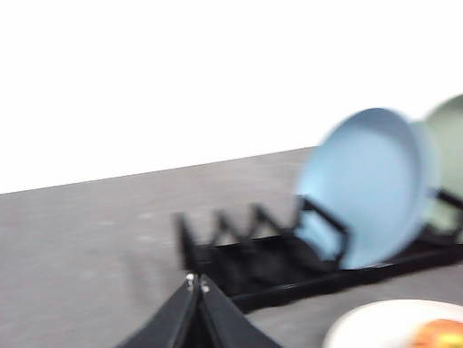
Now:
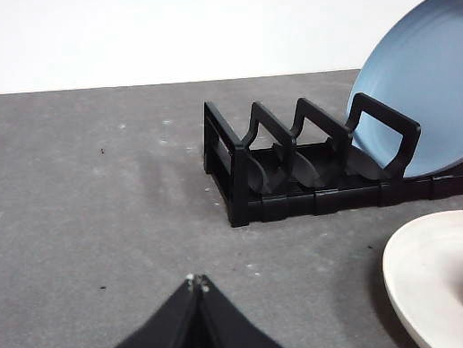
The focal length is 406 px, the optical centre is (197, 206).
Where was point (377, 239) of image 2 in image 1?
[323, 326]
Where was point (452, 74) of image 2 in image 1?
[374, 181]
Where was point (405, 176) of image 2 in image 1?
[343, 268]
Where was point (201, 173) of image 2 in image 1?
[177, 269]
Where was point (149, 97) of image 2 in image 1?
[129, 189]
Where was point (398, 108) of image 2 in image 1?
[336, 204]
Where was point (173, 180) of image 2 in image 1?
[154, 279]
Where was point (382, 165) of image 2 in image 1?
[327, 256]
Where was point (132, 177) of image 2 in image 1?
[118, 278]
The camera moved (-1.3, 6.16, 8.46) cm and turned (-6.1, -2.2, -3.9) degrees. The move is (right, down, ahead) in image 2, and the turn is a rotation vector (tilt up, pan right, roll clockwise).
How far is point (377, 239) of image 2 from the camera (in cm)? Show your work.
In image 1: (323, 326)
Lens distortion: small
With the camera's turn undone = (323, 326) rotated by (6.1, 2.2, 3.9) degrees = (330, 290)
Parallax in y = 290 - 239 = 51 px
Pixels from centre = 290 - 206 = 84 px
Depth = (focal length * move down - pixels from centre * move ahead) / parallax = (406 * 6.16 - 84 * 8.46) / 51 = (2500.96 - 710.64) / 51 = 1790.32 / 51 = 35.1 cm
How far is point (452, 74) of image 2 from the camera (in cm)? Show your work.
In image 1: (374, 181)
Lens distortion: small
With the camera's turn undone = (374, 181) rotated by (6.1, 2.2, 3.9) degrees = (398, 149)
Parallax in y = 149 - 74 = 75 px
Pixels from centre = 149 - 206 = -57 px
Depth = (focal length * move down - pixels from centre * move ahead) / parallax = (406 * 6.16 - (-57) * 8.46) / 75 = (2500.96 - (-482.22)) / 75 = 2983.18 / 75 = 39.8 cm
